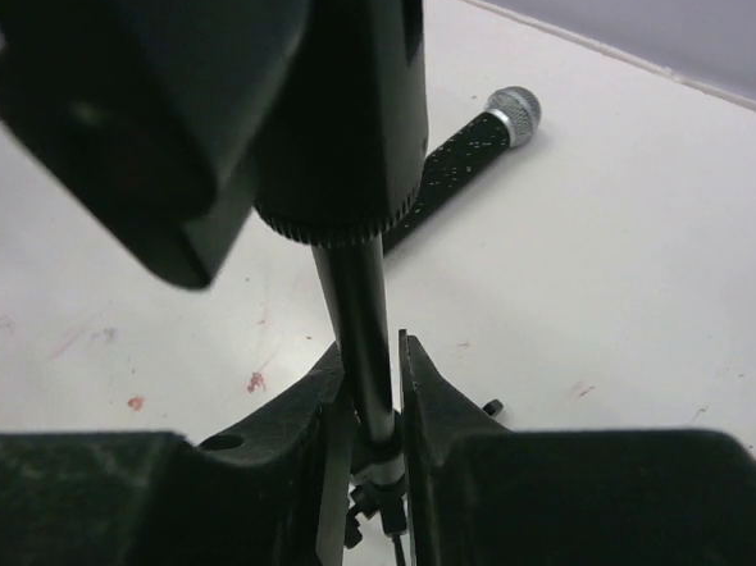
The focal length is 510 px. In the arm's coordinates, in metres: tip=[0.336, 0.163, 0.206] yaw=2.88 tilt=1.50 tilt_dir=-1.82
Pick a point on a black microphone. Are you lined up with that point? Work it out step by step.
Black microphone: pixel (506, 124)
Spot straight below the gripper: (429, 499)
Offset right in the image ≈ 0.083 m
Offset up in the image ≈ 0.285 m
Image right, in the arm's axes = (cos(yaw), sin(yaw)) = (cos(2.88), sin(2.88)) = (-0.966, 0.259)
Image up, in the arm's axes = (-sin(yaw), cos(yaw)) = (-0.259, -0.966)
Move = offset right × image right + offset up × image up = 0.083 × (-0.966, 0.259) + 0.285 × (-0.259, -0.966) = (-0.154, -0.254) m
Target = tip + move = (0.336, 0.163) + (-0.154, -0.254) = (0.182, -0.091) m
Length of the move = √((-0.154)² + (-0.254)²) = 0.297 m
Lined up (within 0.02 m)? 0.297 ≥ 0.02, so no
